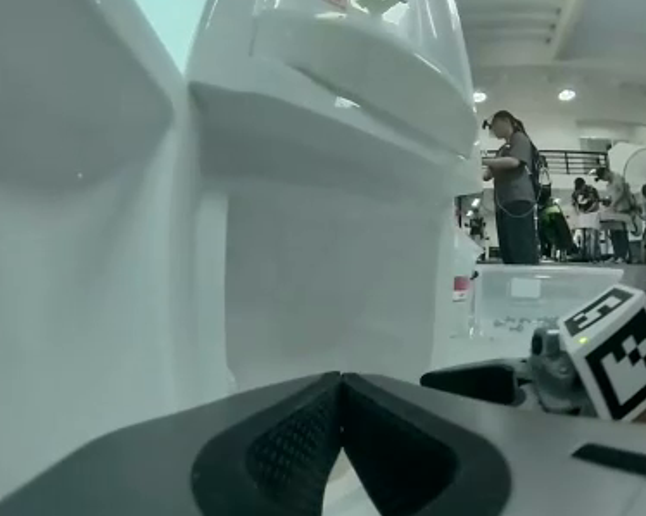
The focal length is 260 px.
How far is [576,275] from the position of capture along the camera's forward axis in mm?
1018

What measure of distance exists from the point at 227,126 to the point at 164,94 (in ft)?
0.172

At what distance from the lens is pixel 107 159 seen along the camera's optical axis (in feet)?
0.273

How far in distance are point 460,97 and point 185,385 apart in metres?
0.271

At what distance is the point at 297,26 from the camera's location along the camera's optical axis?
0.368 feet

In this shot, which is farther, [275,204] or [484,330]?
[484,330]

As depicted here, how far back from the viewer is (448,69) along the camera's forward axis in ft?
0.836

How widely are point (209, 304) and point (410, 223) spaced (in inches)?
9.07

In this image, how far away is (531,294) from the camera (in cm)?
113.5

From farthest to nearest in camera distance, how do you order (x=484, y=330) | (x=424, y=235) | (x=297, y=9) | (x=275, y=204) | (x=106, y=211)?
(x=484, y=330), (x=424, y=235), (x=275, y=204), (x=297, y=9), (x=106, y=211)

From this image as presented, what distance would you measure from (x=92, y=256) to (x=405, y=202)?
0.256 meters

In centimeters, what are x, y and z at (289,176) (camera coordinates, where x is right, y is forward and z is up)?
(-2.5, 18.2, 5.8)

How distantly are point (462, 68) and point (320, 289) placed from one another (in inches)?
13.75

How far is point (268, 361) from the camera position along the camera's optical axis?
348 mm

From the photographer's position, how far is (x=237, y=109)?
12.4cm

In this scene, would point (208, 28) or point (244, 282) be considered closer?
point (208, 28)

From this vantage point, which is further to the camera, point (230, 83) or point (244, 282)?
point (244, 282)

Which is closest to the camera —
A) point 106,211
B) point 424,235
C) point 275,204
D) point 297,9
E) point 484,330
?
point 106,211

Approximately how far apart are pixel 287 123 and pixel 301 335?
301mm

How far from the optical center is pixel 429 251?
295 mm

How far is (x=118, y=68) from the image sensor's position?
0.061 metres

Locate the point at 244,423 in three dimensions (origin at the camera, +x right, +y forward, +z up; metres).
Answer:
(-0.024, 0.070, -0.050)

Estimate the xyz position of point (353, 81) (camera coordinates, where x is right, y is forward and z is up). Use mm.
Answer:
(17, 136, 106)
